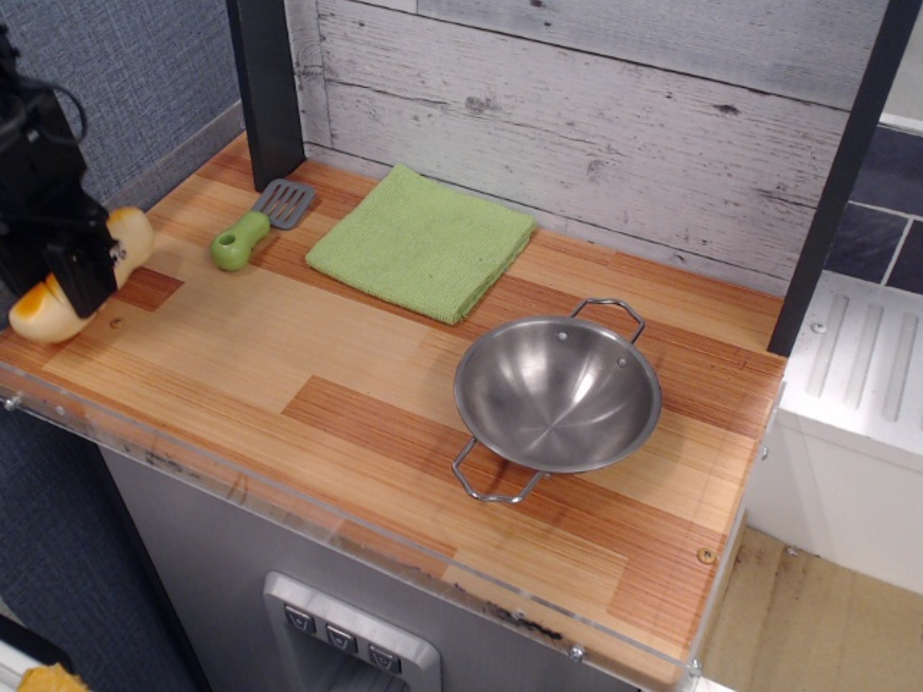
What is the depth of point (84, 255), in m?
0.426
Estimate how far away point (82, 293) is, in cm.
43.7
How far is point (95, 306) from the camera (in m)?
0.456
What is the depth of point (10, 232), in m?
0.438
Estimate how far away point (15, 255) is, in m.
0.450
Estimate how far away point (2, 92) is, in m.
0.394
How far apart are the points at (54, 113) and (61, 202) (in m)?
0.042
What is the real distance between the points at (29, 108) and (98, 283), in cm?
9.4
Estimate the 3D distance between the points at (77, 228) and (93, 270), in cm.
3.3
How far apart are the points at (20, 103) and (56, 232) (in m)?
0.061
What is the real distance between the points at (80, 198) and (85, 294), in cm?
5.0
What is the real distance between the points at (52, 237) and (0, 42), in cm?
9.1
